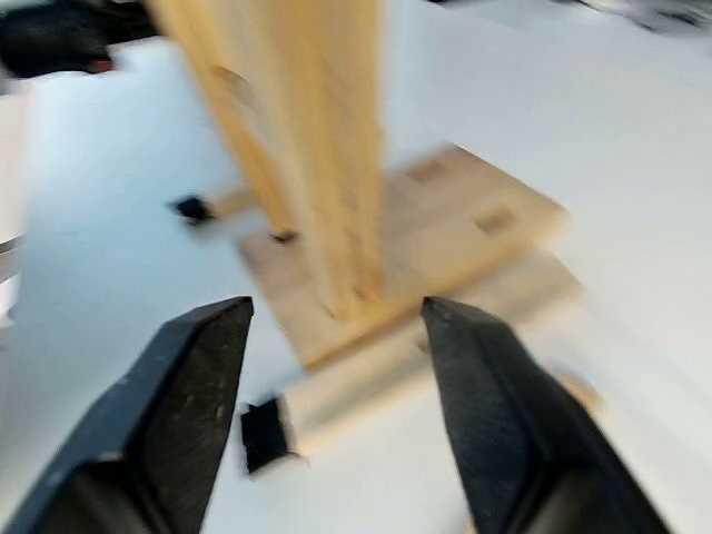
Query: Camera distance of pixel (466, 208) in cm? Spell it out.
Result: Twenty-seven centimetres.
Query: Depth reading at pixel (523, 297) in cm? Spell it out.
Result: Twenty-two centimetres.
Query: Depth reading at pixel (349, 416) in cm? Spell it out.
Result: Nineteen centimetres.
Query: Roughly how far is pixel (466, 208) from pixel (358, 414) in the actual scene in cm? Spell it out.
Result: Eighteen centimetres.
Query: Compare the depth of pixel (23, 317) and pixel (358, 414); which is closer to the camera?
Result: Pixel (358, 414).
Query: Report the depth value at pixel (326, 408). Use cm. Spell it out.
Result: Nineteen centimetres.
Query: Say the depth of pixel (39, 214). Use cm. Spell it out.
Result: Thirty-six centimetres.
